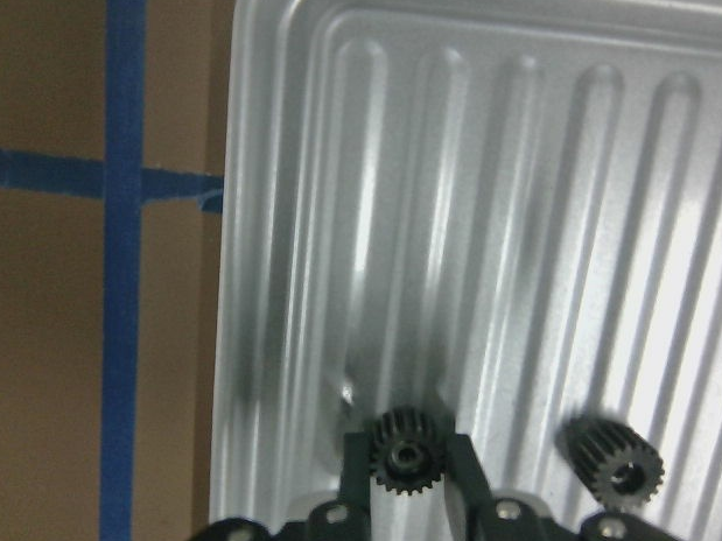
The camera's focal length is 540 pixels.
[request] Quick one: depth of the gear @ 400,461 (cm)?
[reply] Roughly 14.8 cm.
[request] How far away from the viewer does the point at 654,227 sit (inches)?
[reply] Depth: 5.7 in.
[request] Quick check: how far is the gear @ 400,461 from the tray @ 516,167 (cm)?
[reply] 8.5 cm or so.
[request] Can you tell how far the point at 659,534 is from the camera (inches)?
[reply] The depth is 4.0 in.
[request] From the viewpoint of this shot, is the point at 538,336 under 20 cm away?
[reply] yes
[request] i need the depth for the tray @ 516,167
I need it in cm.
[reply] I'd estimate 14.1 cm.
